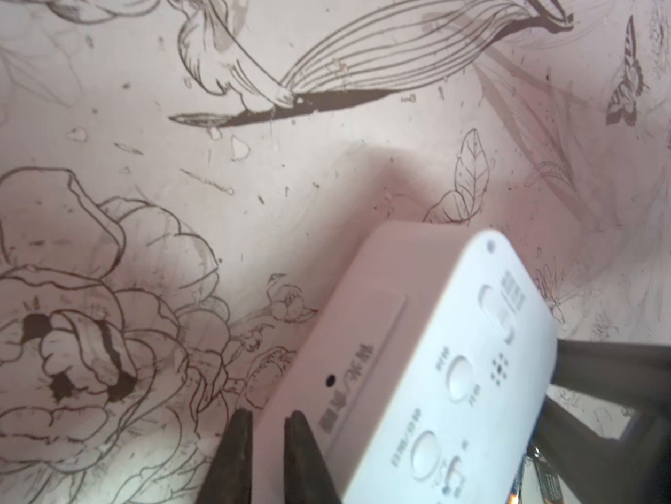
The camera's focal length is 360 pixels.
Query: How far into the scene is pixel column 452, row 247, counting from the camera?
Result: Around 11.9 cm.
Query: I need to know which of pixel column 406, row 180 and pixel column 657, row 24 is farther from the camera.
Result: Pixel column 657, row 24 is farther.
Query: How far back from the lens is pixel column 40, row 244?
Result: Estimated at 8.2 cm.
